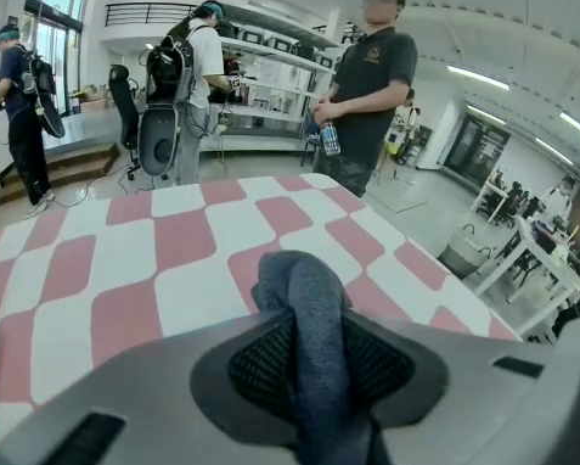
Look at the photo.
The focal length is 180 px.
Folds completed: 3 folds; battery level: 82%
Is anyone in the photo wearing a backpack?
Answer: Yes, people in the background are wearing dark backpacks.
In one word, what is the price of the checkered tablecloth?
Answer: Unknown
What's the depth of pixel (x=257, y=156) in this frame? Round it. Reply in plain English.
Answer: Around 2.7 m.
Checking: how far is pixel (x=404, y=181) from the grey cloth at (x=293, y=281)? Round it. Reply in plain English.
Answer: About 4.1 m, straight-line.
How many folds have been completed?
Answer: 3 folds
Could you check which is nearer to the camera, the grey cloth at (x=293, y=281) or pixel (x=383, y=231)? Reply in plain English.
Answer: That's the grey cloth at (x=293, y=281).
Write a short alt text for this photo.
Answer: A gripper holds a dark grey cloth over a checkered table in a workshop with people standing nearby.
